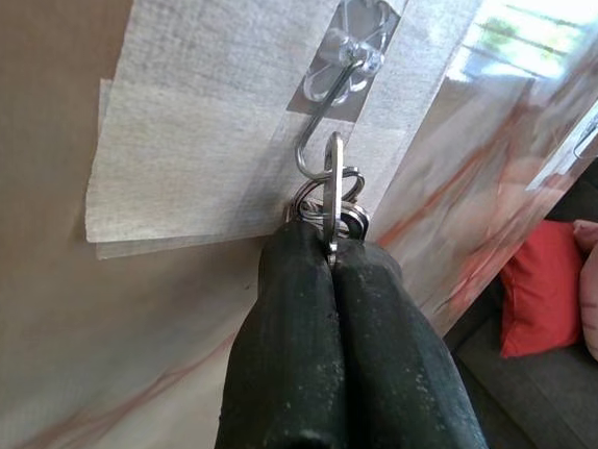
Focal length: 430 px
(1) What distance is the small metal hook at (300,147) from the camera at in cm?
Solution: The camera is 9.2 centimeters from the small metal hook at (300,147).
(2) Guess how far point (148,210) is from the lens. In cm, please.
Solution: Looks like 7.6 centimeters.
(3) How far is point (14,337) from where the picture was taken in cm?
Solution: 7.4 centimeters or so.
